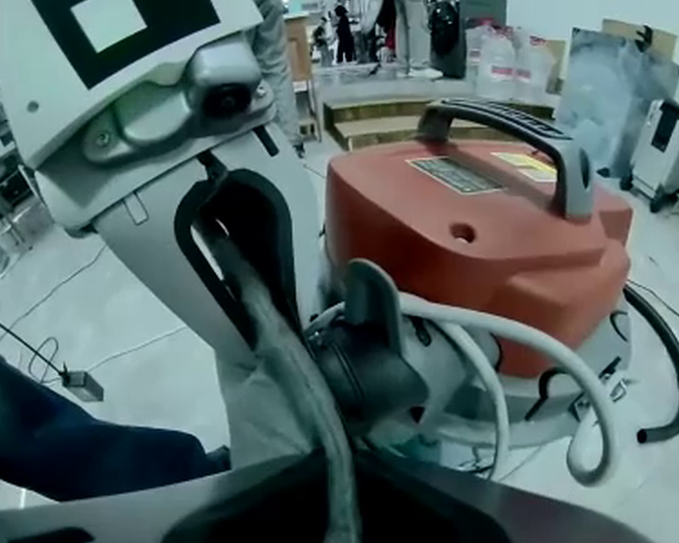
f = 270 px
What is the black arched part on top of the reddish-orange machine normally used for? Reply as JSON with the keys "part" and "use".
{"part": "handle", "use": "lifting or carrying the machine"}

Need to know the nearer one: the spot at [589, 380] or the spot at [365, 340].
The nearer one is the spot at [589, 380].

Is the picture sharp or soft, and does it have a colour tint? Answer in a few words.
Somewhat soft, with a cool greenish-blue tint

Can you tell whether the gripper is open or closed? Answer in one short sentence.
No, the gripper's jaws can't be made out clearly enough to tell.

